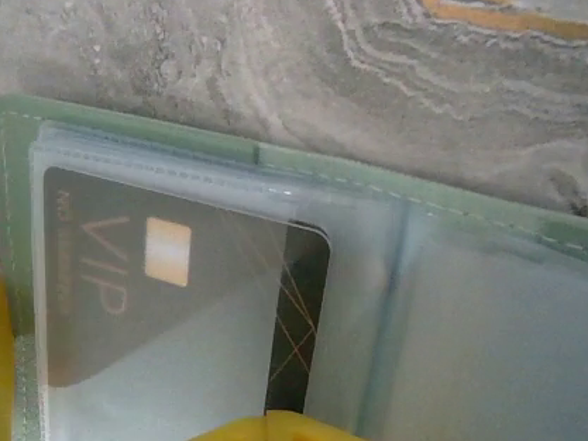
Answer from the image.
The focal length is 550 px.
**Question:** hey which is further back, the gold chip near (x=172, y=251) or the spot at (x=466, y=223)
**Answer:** The gold chip near (x=172, y=251).

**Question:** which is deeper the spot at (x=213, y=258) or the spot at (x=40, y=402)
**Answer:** The spot at (x=40, y=402).

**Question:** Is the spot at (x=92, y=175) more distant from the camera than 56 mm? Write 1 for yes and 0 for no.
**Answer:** 1

